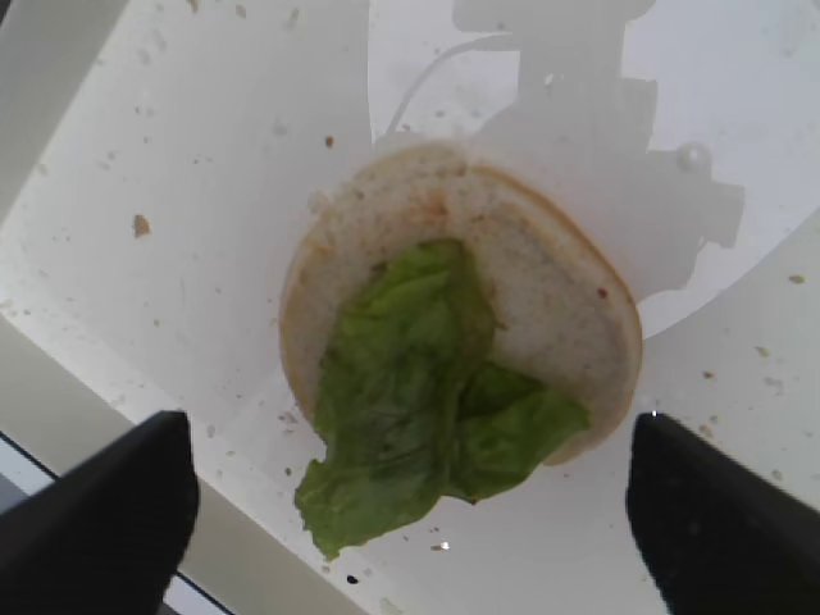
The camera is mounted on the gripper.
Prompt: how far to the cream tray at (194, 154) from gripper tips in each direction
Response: Measured from the fingertips in the gripper frame, the cream tray lies 5.5 centimeters left, 4.8 centimeters up and 6.2 centimeters forward.

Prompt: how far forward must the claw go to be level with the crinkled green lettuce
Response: Looking down the gripper's axis, the fingertips are behind the crinkled green lettuce by 2.6 centimeters.

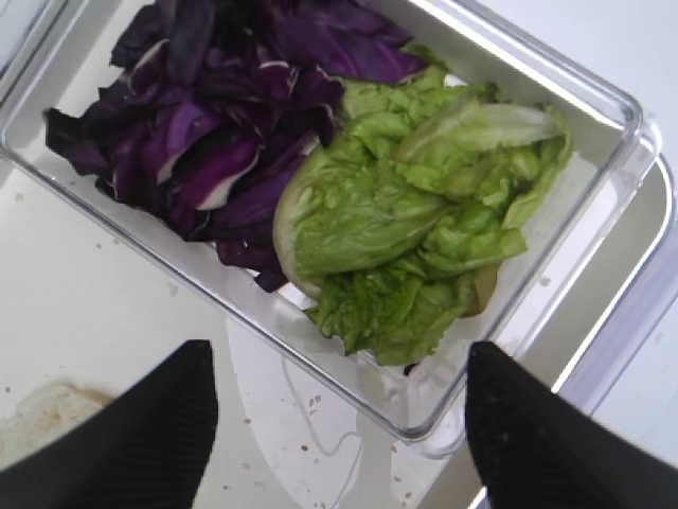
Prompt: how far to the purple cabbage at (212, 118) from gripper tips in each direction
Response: Measured from the fingertips in the gripper frame, the purple cabbage at (212, 118) lies 5.1 centimeters left, 4.3 centimeters up and 11.3 centimeters forward.

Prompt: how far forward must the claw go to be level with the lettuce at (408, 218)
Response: Looking down the gripper's axis, the fingertips are behind the lettuce at (408, 218) by 9.0 centimeters.

